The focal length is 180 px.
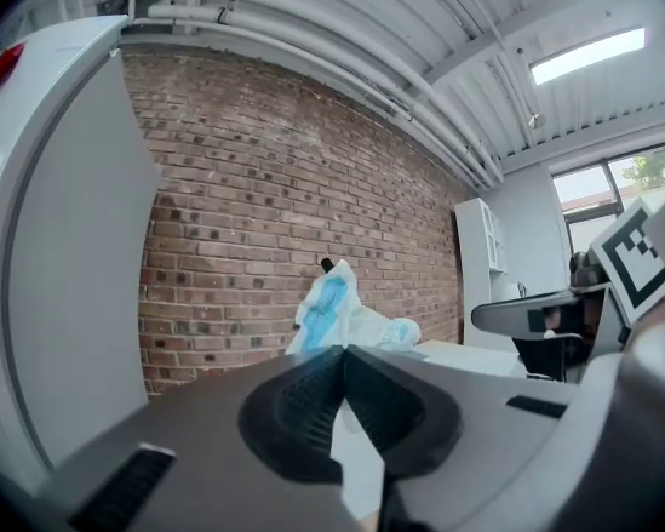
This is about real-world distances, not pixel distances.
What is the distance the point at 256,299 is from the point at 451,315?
5.043 feet

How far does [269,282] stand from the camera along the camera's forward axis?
2.339ft

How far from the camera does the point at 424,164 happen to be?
1.430 m

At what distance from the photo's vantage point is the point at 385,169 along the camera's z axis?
1135mm

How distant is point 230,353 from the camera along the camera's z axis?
2.002ft

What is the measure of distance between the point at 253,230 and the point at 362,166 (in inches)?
29.94

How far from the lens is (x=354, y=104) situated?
1064 mm

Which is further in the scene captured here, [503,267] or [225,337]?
[503,267]

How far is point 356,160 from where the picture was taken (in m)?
1.009

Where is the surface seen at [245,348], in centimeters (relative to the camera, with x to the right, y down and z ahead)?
(-33.5, 31.6, 63.8)

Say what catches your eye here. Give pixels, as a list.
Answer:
- wad (344, 318)

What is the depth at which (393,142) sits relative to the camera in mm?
1227

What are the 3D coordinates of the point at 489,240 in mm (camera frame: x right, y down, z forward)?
(1423, -226, 1331)

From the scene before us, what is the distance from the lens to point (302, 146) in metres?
0.835

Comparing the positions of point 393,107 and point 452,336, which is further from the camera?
point 452,336

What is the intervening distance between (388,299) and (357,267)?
283 millimetres

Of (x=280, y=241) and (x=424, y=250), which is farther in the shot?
(x=424, y=250)

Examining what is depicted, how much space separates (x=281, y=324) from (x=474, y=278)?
1568 mm
